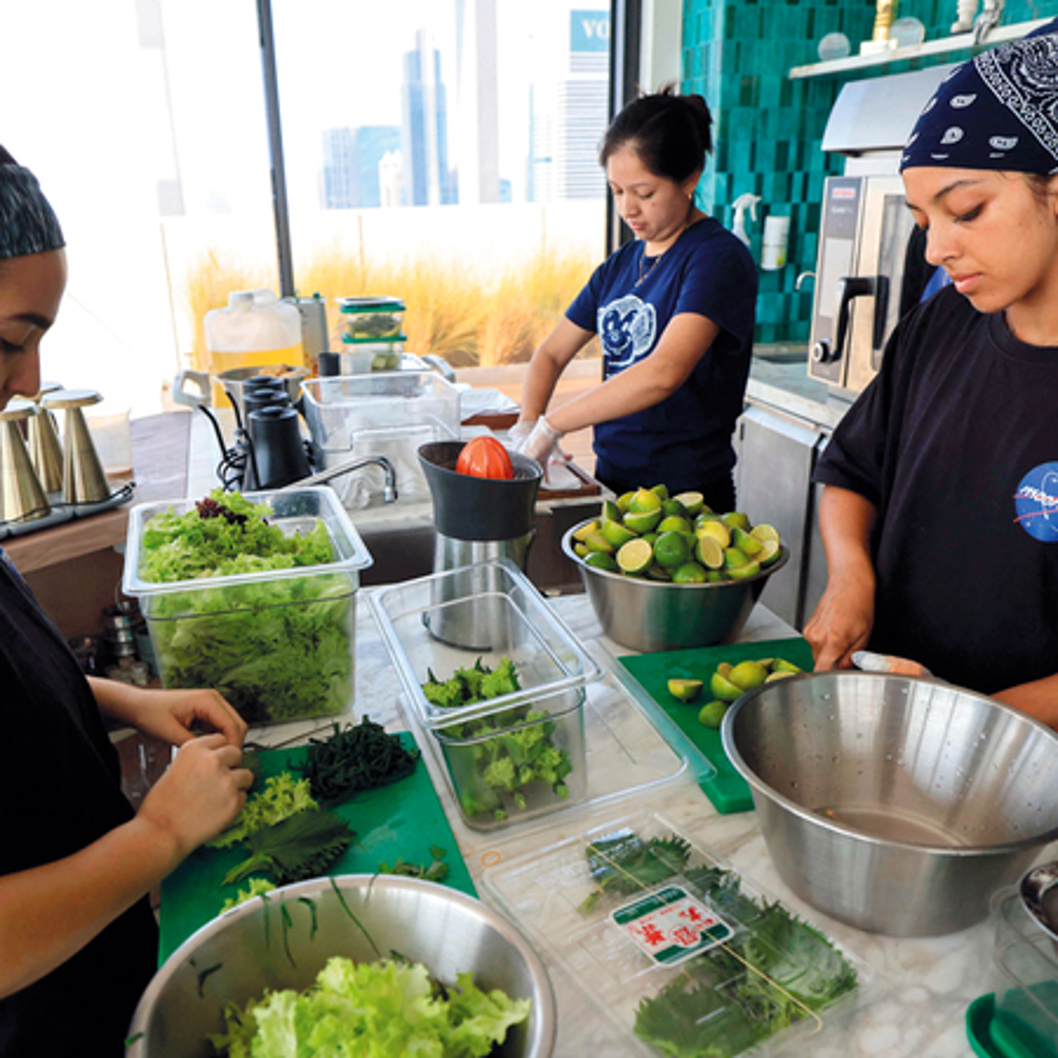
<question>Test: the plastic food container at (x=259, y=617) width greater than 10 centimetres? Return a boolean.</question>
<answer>true</answer>
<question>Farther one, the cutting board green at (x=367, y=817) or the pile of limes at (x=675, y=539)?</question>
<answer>My answer is the pile of limes.</answer>
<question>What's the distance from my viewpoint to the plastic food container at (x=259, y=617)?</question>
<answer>117.5 centimetres, roughly.</answer>
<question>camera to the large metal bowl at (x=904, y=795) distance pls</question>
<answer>104.9 centimetres or so.</answer>
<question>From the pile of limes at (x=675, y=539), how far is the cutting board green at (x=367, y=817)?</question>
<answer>It's about 49.2 centimetres.</answer>
